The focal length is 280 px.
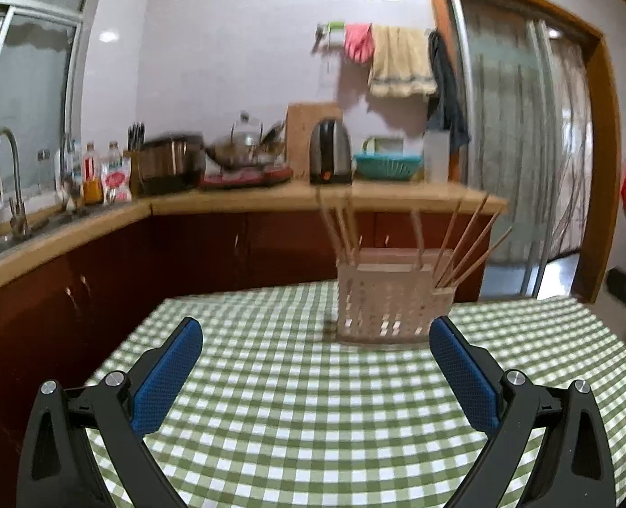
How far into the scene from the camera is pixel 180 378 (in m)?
0.087

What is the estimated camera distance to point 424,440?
246mm

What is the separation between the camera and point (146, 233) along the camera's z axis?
31.34 inches

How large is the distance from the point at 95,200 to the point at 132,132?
0.337 metres

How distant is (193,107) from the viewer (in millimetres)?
1206

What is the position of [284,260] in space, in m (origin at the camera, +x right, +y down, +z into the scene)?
(-0.083, 0.019, 0.810)

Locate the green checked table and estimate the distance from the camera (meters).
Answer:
(317, 424), 0.288 meters

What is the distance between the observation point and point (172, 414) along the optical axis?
0.284 metres

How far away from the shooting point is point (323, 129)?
787mm

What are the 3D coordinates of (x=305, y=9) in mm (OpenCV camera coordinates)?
(-41, -1215, 968)

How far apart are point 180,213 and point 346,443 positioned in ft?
2.568

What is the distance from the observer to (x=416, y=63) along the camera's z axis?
928 millimetres

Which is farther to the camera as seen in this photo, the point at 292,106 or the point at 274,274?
the point at 292,106

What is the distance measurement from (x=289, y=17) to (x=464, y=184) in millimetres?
1260

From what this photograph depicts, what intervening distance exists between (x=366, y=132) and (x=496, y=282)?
1322 mm

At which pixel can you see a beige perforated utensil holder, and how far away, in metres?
[384,308], 0.393 metres

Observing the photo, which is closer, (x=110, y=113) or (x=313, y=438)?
(x=313, y=438)

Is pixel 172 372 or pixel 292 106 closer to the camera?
pixel 172 372

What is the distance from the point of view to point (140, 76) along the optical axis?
3.811ft
